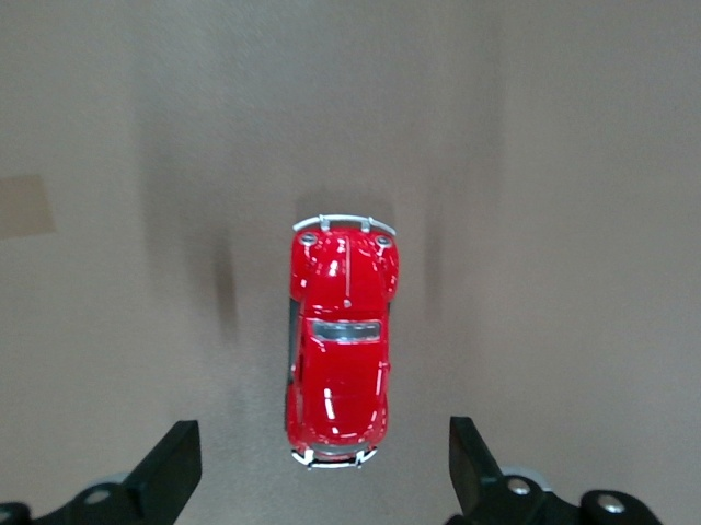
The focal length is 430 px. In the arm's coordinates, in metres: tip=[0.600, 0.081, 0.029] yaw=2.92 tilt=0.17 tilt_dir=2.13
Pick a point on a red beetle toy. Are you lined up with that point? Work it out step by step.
Red beetle toy: pixel (340, 356)
Spot straight below the gripper: (327, 427)
Error right in the image ≈ 0.005 m
Error up in the image ≈ 0.031 m
Image right, in the arm's axes = (cos(yaw), sin(yaw)) = (cos(2.92), sin(2.92)) = (-0.976, 0.220)
Image up, in the arm's axes = (-sin(yaw), cos(yaw)) = (-0.220, -0.976)
Move = error right × image right + error up × image up = 0.005 × (-0.976, 0.220) + 0.031 × (-0.220, -0.976) = (-0.012, -0.029) m
Target = tip + move = (0.600, 0.081) + (-0.012, -0.029) = (0.588, 0.052) m
Distance to move = √((-0.012)² + (-0.029)²) = 0.031 m
Lined up (within 0.02 m)? 0.031 ≥ 0.02, so no
